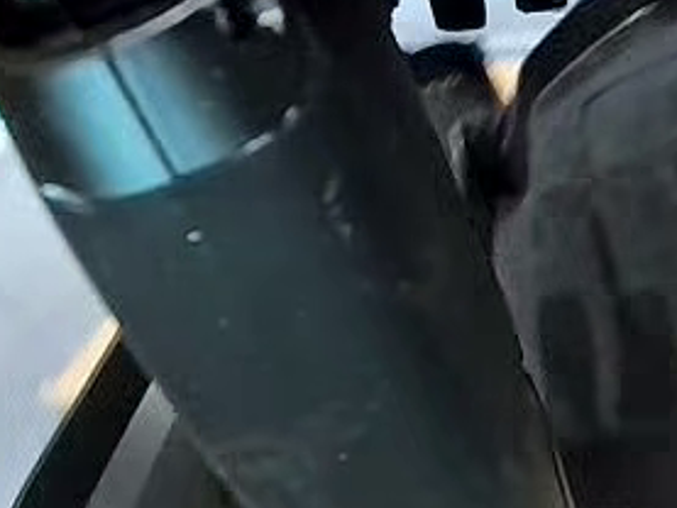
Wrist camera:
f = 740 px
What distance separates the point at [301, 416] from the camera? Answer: 6.9 centimeters
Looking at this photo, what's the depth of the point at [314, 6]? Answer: 5.7 centimeters
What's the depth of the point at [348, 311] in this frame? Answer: 6.3 centimeters
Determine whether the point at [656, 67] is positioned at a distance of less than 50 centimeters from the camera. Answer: yes
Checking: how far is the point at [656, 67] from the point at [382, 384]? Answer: 27.2 centimeters
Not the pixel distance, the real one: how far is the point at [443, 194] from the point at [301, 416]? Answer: 2.4 centimeters
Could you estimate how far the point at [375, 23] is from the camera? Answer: 6.4 centimeters
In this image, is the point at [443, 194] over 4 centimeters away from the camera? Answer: yes
